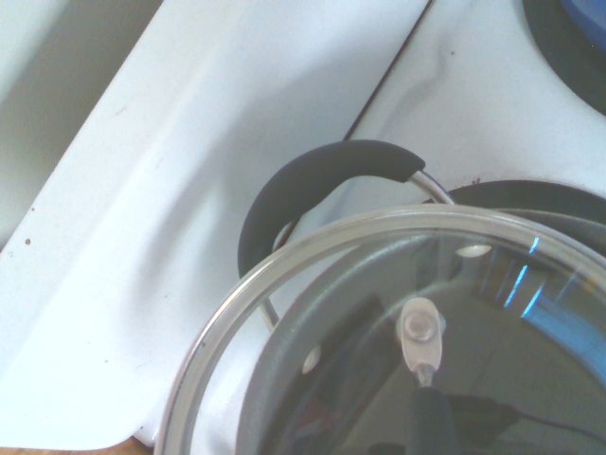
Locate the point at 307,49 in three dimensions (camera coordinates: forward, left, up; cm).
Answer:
(23.4, -0.1, 7.0)

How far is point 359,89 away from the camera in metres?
0.28

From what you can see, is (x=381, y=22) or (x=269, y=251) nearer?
(x=269, y=251)

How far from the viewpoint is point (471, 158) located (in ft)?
0.94

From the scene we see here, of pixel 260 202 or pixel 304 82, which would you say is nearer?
pixel 260 202

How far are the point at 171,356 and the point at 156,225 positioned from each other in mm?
79

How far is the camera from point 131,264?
21.5 centimetres

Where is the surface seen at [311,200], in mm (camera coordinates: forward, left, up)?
(194, -3, 7)

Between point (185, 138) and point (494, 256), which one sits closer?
point (494, 256)

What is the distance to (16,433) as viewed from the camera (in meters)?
0.21

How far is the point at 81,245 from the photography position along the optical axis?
0.20 metres

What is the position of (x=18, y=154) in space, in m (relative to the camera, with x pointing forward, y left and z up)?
(0.331, 0.163, 0.038)

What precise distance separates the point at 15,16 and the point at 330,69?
0.20 metres

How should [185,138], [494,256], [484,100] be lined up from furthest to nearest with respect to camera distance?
[484,100] → [185,138] → [494,256]

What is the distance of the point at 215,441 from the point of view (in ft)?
0.95

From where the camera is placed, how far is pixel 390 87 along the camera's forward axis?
29.9cm

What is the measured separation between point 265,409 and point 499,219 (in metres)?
0.10

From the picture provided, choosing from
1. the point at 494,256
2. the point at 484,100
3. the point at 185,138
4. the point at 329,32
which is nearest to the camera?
the point at 494,256

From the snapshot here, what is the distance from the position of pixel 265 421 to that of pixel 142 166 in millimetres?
95

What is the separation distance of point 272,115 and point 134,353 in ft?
0.38

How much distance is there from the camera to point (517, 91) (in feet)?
0.95

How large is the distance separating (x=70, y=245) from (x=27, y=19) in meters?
0.20

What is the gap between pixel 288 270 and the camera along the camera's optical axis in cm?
18.5
